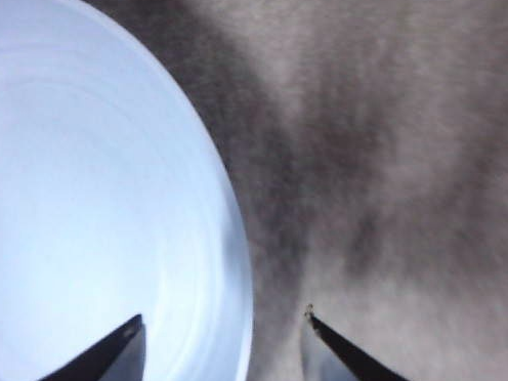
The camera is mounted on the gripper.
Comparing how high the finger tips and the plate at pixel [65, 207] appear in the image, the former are lower.
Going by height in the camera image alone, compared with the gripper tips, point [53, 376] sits lower.
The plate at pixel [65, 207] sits 0.093 metres from the gripper's fingertips.
